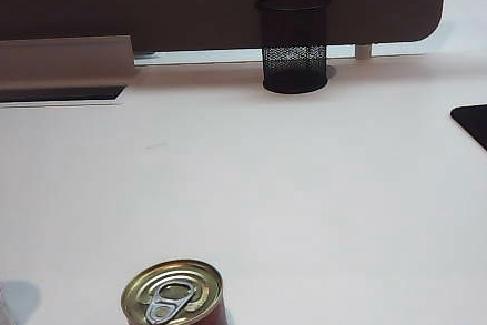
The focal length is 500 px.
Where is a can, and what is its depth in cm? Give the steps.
Pixel: (171, 301)
Opposite edges: (129, 323), (225, 311)
Span in the image = sqrt((225 - 129)^2 + (323 - 311)^2) = 97 px
True span ≈ 5.0 cm
Depth = focal length * true span / span in the image = 500 * 5.0 / 97 = 25.8 cm
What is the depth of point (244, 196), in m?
0.425
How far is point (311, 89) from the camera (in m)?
0.630
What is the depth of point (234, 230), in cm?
38.5
